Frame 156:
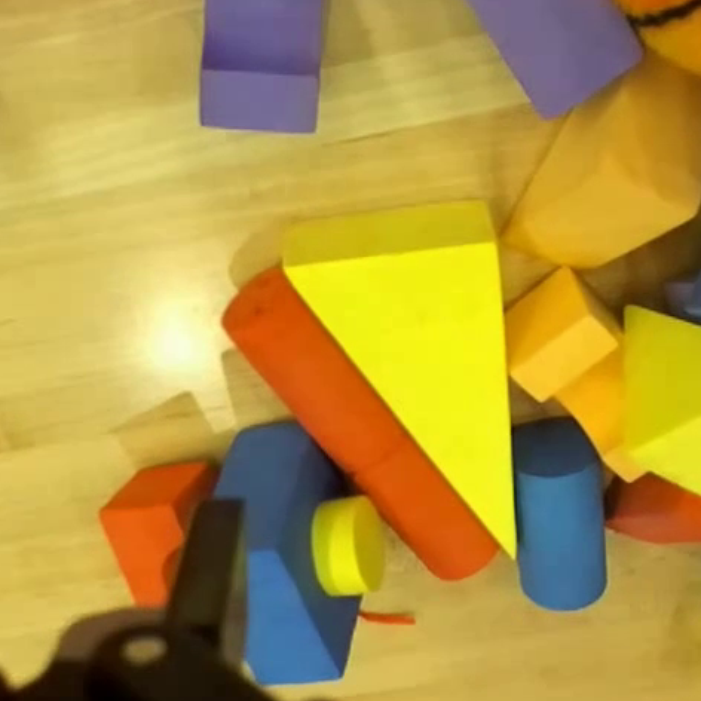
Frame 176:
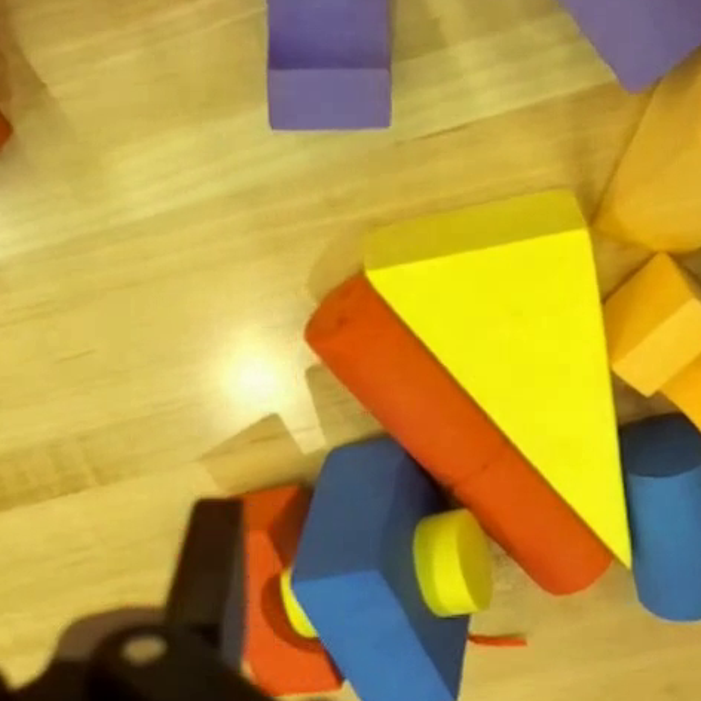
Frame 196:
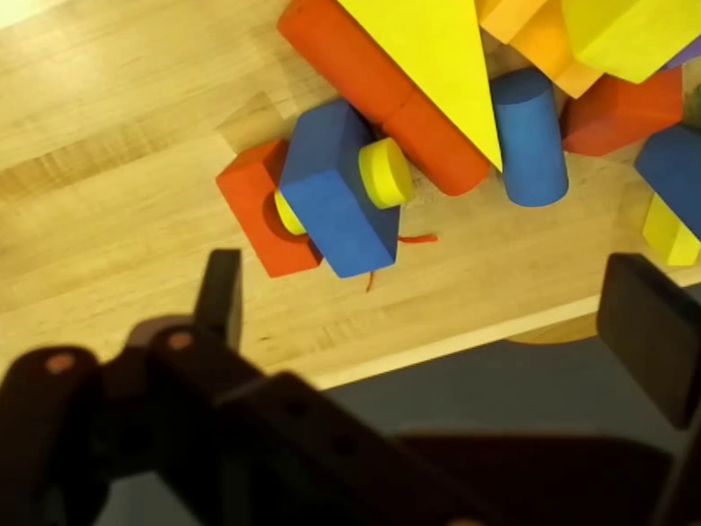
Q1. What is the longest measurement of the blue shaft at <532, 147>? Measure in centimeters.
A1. 8.4

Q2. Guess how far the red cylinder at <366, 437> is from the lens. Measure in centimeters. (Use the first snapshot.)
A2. 41.7

